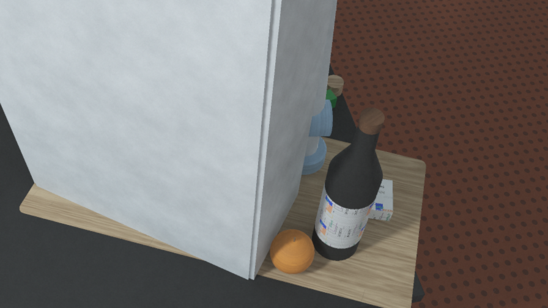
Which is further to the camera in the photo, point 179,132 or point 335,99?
point 335,99

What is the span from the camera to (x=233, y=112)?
61.8cm

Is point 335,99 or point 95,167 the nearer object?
point 95,167

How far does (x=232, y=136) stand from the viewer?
0.650 metres

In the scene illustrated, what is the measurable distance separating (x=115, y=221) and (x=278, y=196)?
290 millimetres

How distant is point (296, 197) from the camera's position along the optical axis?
39.29 inches

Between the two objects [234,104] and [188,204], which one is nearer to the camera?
[234,104]

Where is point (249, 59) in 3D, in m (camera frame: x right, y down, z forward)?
(-0.023, -0.089, 0.552)

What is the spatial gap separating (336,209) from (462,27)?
2114mm

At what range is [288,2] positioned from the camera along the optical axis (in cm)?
51.2

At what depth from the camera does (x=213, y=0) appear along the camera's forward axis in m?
0.517

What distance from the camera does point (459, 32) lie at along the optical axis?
265.1 cm

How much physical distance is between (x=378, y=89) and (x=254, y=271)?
1633 mm

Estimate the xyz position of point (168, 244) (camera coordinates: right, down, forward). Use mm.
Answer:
(-167, 144, 924)

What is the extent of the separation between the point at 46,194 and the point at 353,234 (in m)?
0.507

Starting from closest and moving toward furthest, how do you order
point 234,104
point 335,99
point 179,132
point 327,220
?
point 234,104
point 179,132
point 327,220
point 335,99

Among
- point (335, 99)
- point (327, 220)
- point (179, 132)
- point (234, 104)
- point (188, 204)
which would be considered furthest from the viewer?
point (335, 99)

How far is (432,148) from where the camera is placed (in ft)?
7.236

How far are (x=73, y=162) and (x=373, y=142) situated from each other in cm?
43.7

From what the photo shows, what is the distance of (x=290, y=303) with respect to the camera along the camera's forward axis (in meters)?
0.878

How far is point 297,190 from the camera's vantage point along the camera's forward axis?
0.982 metres

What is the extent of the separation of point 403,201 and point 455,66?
1.656m

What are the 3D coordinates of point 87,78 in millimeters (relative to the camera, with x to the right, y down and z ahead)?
(-220, -89, 686)
